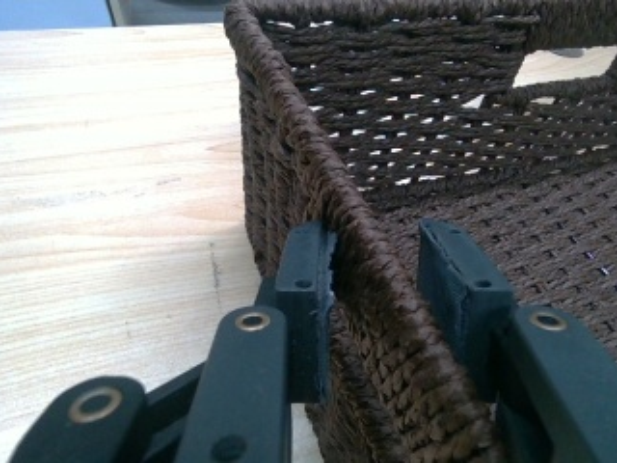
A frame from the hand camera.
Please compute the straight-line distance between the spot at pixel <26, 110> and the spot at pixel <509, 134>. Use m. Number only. 0.322
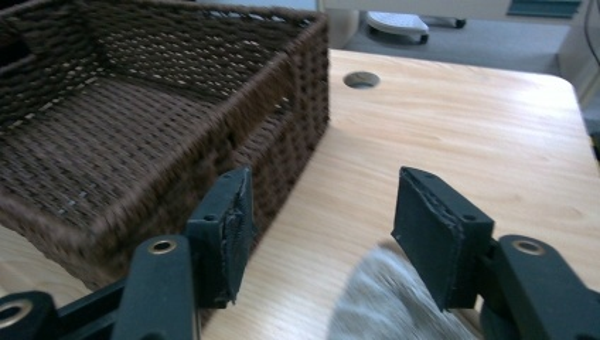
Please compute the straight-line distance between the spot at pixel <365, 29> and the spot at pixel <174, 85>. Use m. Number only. 1.916
